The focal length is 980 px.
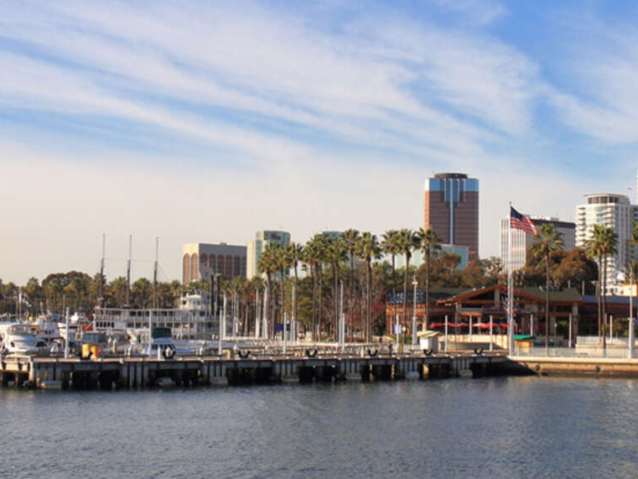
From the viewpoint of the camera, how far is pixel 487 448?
182 feet

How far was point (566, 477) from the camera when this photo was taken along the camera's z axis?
4714cm

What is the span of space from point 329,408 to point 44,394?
917 inches

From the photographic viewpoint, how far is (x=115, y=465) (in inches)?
1915

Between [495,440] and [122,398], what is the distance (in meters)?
32.9

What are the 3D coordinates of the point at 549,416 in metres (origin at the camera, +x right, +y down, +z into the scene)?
(16.20, 12.43, 68.79)

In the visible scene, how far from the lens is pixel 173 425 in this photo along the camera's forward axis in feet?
206

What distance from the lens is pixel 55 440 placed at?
55.8m

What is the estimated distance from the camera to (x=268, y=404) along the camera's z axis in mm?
75045

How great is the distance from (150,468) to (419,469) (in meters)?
13.1

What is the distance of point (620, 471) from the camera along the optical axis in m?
48.5

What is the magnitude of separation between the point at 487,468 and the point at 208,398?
35.0 m

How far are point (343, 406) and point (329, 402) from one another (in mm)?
3032

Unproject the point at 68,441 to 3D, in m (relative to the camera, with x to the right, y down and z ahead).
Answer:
(-13.87, 11.20, 55.57)

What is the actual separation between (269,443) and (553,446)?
16.1m

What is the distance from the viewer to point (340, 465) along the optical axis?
4976cm

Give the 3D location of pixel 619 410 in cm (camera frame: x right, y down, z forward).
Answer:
(2219, 1265, 7217)

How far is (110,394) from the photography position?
81.1 metres
